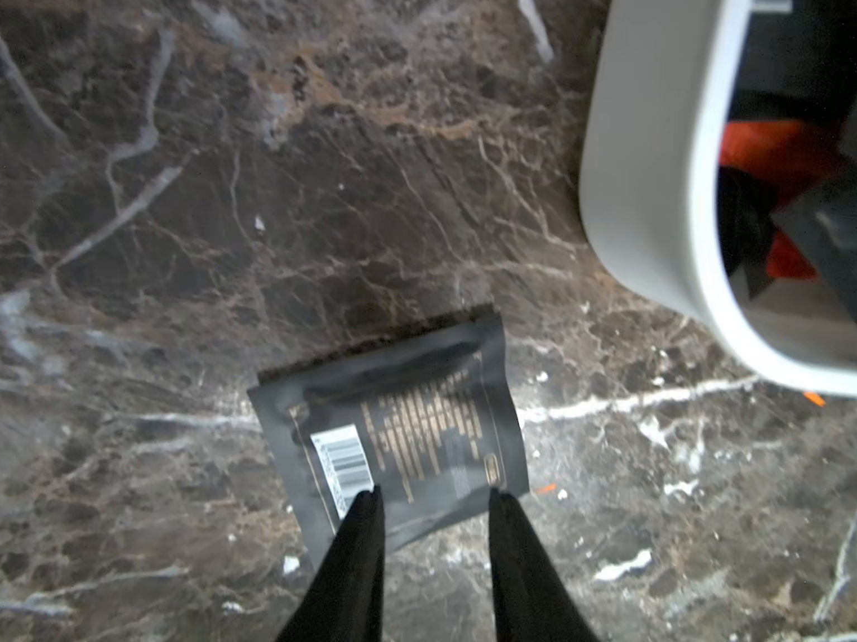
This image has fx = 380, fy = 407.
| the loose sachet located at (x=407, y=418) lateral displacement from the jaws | 0.014 meters to the left. |
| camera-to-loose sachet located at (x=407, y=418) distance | 0.136 meters. |
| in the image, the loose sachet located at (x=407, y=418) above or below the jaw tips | Above. |
